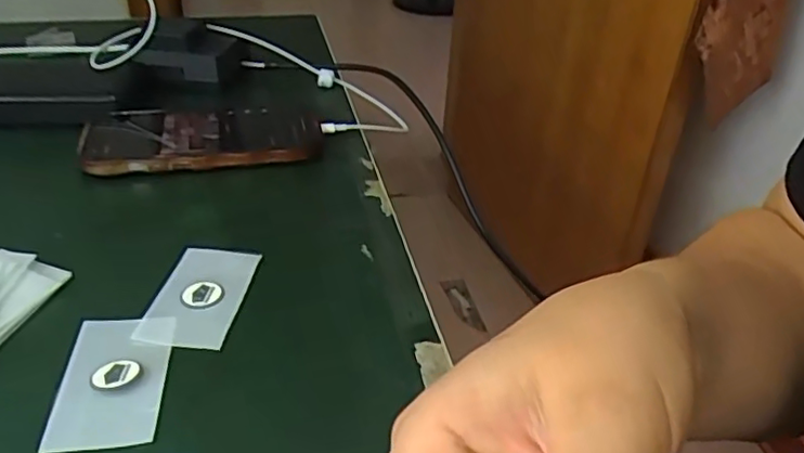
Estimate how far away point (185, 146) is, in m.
0.446
